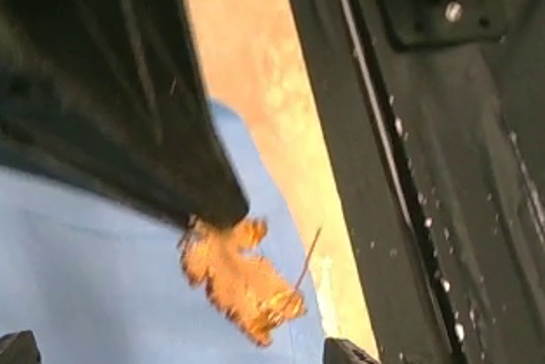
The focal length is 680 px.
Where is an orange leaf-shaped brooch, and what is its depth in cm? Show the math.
Position in the image: (248, 291)
Opposite edges: (195, 222), (296, 318)
Apparent size = √((296 − 195)² + (318 − 222)²) = 139 px
True size ≈ 3.7 cm
Distance = focal length × true size / apparent size = 680 × 3.7 / 139 = 18.1 cm
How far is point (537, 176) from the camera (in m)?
0.360
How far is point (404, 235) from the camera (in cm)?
34.9
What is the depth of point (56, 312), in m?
0.304
